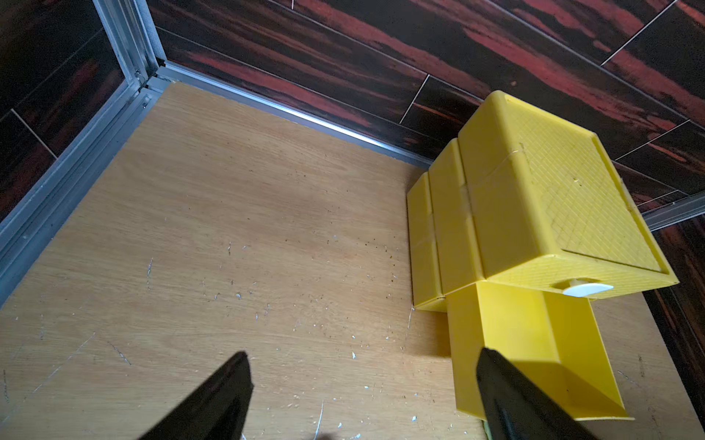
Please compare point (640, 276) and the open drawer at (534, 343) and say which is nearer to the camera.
point (640, 276)
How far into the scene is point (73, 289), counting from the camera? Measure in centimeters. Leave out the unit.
26.2
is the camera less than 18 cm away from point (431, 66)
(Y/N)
N.
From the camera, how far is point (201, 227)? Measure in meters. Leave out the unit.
0.332
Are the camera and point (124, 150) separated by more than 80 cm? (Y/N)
N.
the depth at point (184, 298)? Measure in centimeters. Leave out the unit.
29.2
